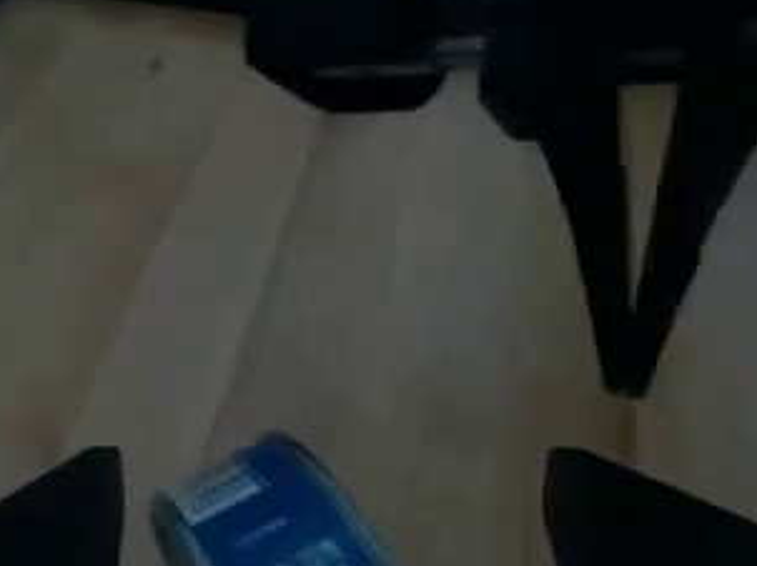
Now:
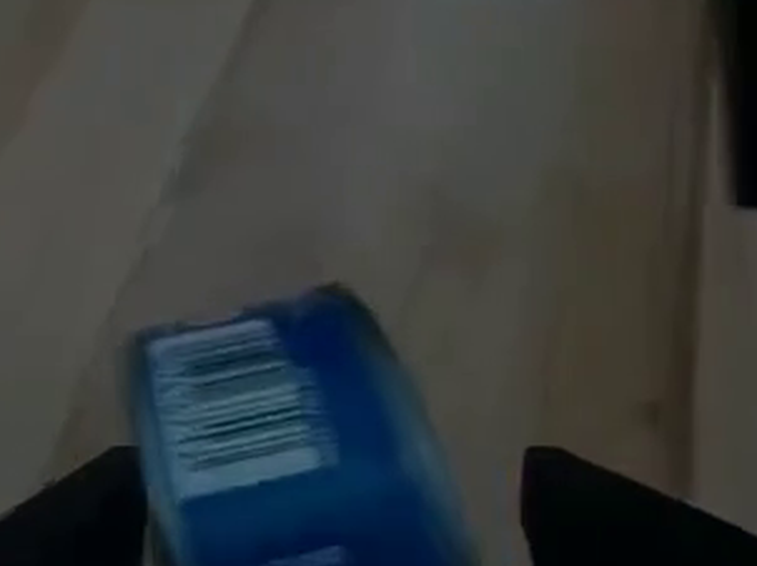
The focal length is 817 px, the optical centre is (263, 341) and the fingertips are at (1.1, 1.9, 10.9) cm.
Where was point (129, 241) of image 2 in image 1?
[197, 433]
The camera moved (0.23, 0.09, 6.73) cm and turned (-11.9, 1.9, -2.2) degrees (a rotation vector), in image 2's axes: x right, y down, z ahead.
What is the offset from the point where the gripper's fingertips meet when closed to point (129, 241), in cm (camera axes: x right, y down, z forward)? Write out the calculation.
Same point in image 1: (197, 433)
Lens distortion: small
With the camera's turn undone = (197, 433) rotated by (11.9, -1.9, 2.2) degrees = (169, 260)
Shift in x = 169 - 129 = 40 px
Pixels from centre = 169 - 263 = -94 px
Depth = (focal length * move right - pixels from centre * move ahead) / shift = (817 * 0.23 - (-94) * 6.73) / 40 = (187.91 - (-632.62)) / 40 = 820.53 / 40 = 20.5 cm
Right of the camera = (x - centre x) * depth / focal length = (129 - 263) * 20.5 / 817 = -3.4 cm
Down from the camera = (y - centre y) * depth / focal length = (241 - 341) * 20.5 / 817 = -2.5 cm
Offset = (right, down, depth) - fingertips = (-3.4, -2.5, 20.5) - (1.1, 1.9, 10.9) = (-4.5, -4.4, 9.6) cm
Would the fingertips close on that exact spot? no
